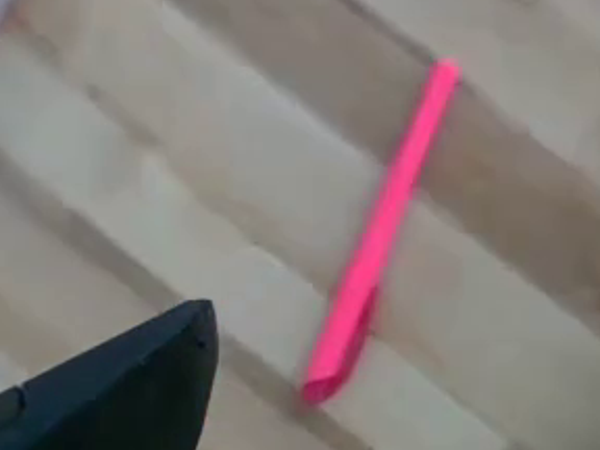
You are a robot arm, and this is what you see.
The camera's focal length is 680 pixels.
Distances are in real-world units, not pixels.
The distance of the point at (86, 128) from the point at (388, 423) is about 16.5cm.
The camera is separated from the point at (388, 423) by 26.1cm.
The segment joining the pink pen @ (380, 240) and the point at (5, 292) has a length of 15.4cm.
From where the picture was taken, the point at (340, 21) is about 25.4cm away.
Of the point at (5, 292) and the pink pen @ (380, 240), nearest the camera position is the pink pen @ (380, 240).
